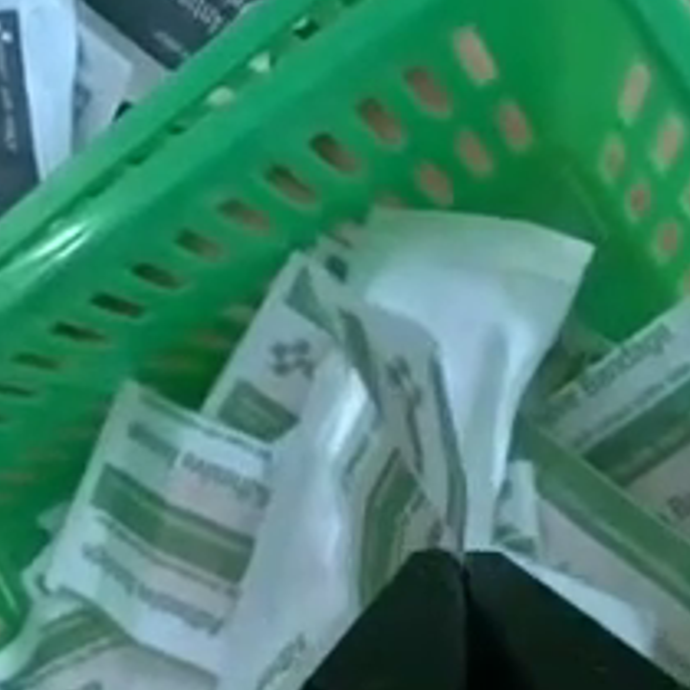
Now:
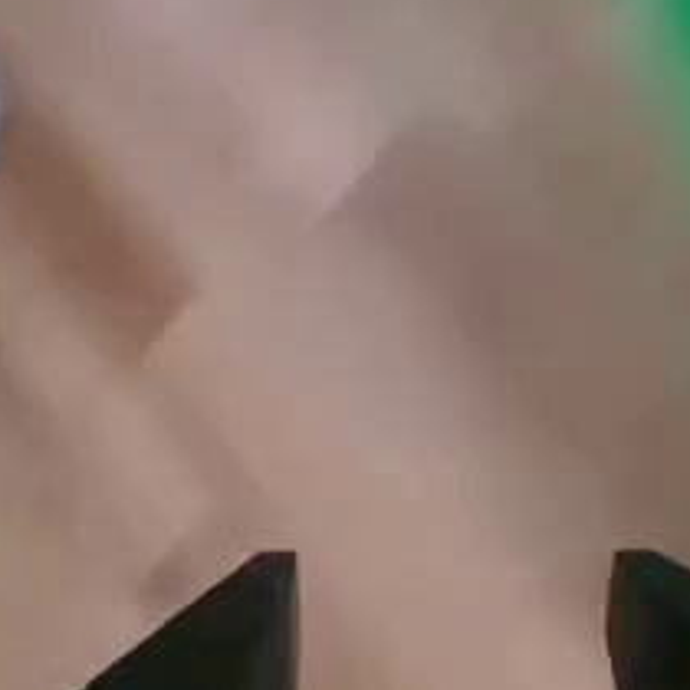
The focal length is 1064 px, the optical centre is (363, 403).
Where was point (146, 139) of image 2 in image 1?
out of view
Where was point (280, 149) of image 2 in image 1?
out of view
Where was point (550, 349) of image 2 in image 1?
out of view
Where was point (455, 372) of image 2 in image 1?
out of view
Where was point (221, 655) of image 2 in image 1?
on the gripper
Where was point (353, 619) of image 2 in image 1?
out of view
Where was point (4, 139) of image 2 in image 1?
out of view
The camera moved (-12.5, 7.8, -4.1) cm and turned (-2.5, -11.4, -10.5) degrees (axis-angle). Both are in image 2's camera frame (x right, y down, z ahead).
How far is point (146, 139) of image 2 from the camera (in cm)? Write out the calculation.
Match in image 1: out of view, so can't triangulate
Depth ~ 32.8 cm
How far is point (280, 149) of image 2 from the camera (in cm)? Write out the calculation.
Match in image 1: out of view, so can't triangulate
Depth ~ 30.6 cm
